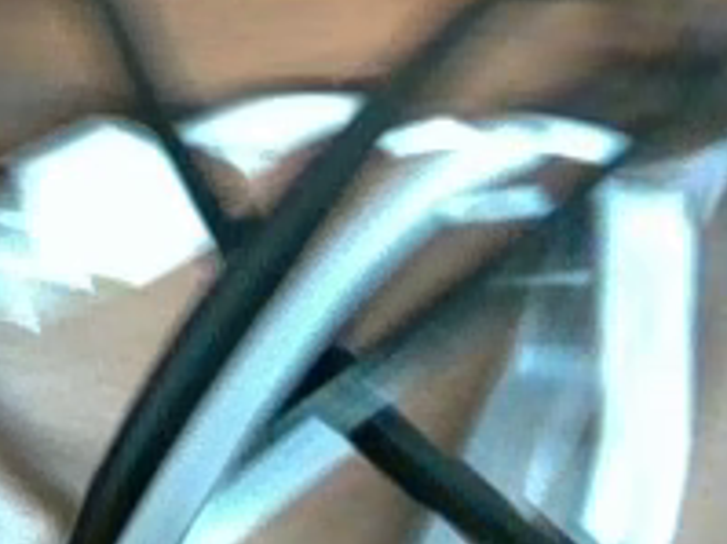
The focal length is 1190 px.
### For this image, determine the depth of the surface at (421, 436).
160 mm

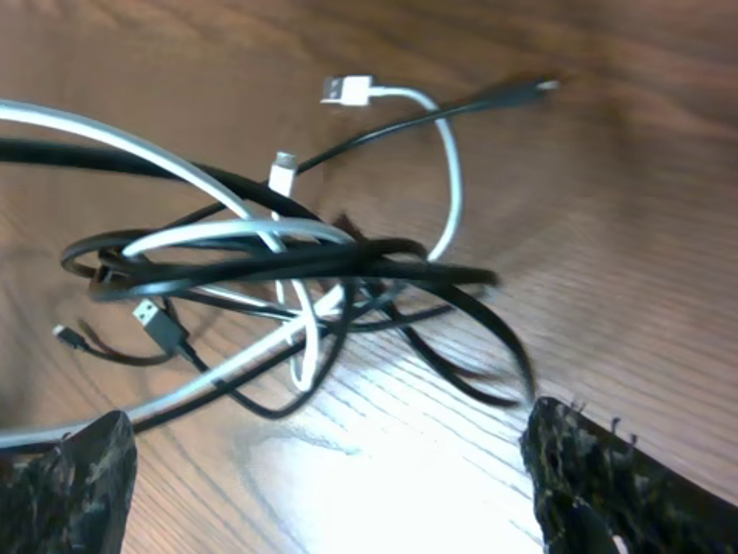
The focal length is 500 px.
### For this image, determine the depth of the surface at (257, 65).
284 mm

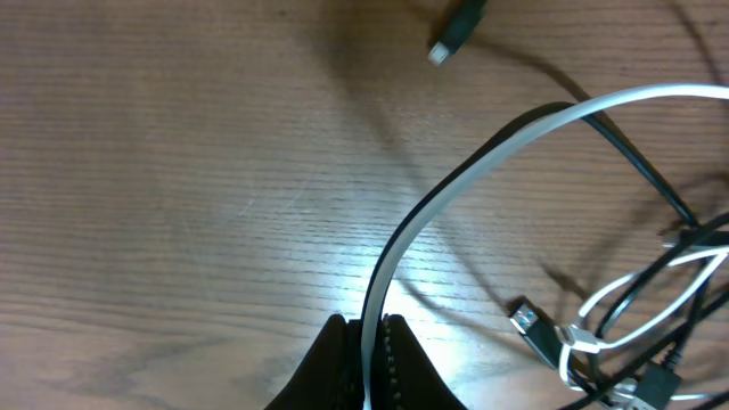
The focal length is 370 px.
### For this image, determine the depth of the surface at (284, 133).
175 mm

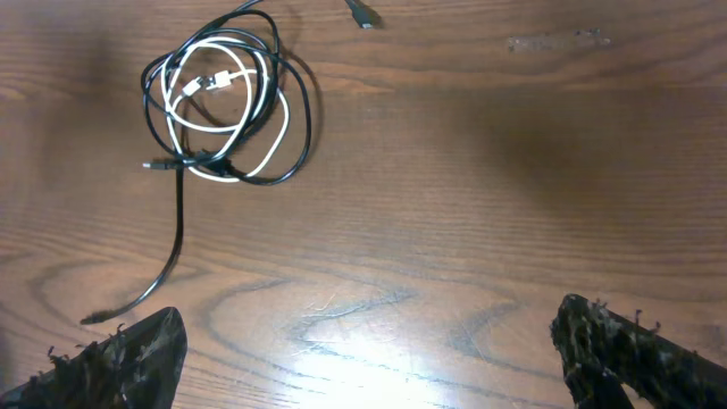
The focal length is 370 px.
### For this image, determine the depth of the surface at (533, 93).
313 mm

